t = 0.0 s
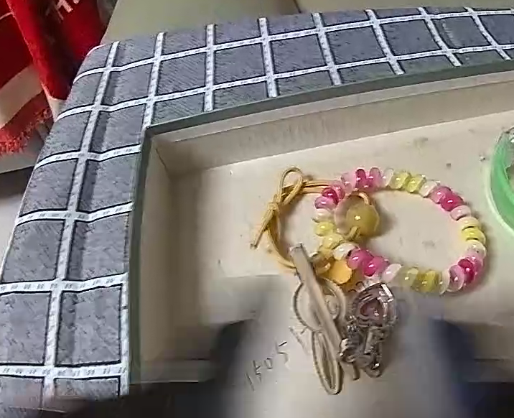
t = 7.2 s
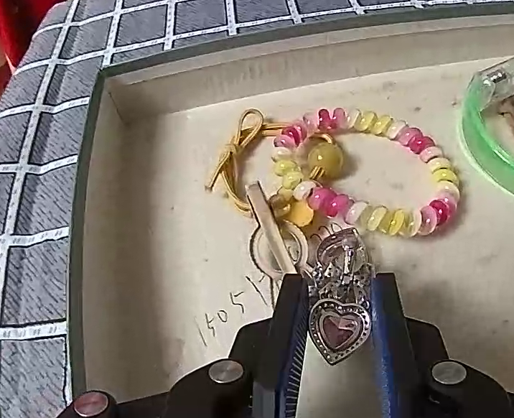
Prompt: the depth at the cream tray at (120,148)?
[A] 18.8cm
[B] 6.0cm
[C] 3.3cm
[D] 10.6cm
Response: [A]

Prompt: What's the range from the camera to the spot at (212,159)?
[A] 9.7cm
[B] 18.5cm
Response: [B]

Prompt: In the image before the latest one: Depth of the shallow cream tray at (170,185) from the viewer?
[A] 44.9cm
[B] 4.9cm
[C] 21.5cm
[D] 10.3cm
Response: [C]

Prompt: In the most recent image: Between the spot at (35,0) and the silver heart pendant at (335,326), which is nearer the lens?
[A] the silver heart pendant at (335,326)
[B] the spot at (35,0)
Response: [A]

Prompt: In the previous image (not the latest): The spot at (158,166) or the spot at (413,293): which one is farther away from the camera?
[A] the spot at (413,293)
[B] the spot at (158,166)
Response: [B]

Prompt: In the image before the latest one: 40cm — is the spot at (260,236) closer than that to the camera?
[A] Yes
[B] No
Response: [A]

